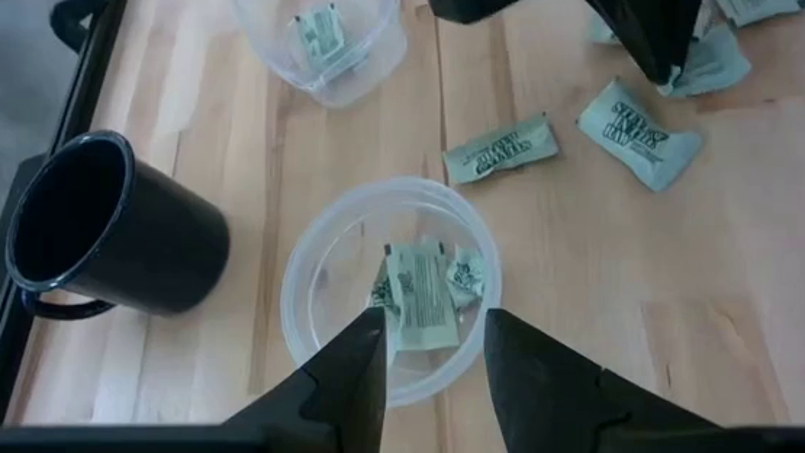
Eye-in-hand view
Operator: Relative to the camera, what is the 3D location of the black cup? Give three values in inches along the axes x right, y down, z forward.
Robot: -5.8, -0.2, 9.8
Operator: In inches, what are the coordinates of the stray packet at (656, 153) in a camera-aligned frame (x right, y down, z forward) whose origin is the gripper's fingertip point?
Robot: 4.7, -2.6, 4.8
